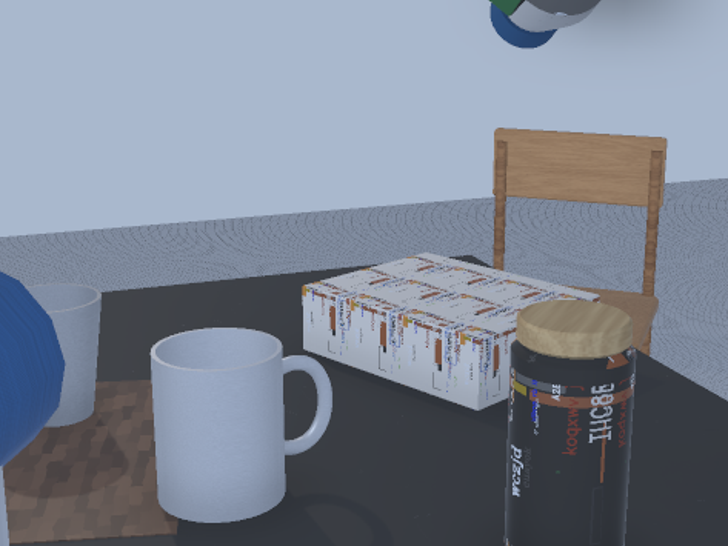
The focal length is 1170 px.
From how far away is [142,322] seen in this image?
3.734 feet

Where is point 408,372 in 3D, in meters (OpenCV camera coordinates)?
(0.037, 0.083, 0.966)

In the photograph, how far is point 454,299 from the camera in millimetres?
1001

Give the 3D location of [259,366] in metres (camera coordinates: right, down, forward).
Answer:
(-0.065, 0.058, 0.730)

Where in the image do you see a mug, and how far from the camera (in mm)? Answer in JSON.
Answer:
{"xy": [227, 422], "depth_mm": 728}

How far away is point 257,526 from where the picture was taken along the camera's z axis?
0.742 m

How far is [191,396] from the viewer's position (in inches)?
28.49

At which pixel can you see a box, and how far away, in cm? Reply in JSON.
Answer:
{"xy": [427, 323], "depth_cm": 94.0}

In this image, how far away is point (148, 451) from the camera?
2.789 feet

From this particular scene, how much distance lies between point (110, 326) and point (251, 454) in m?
0.425

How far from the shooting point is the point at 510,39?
0.490 meters

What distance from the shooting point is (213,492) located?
0.740 meters

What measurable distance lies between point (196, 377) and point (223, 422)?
1.32 inches

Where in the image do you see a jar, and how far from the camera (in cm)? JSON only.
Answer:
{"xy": [568, 437], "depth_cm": 64.7}

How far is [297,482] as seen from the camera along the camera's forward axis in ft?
2.632
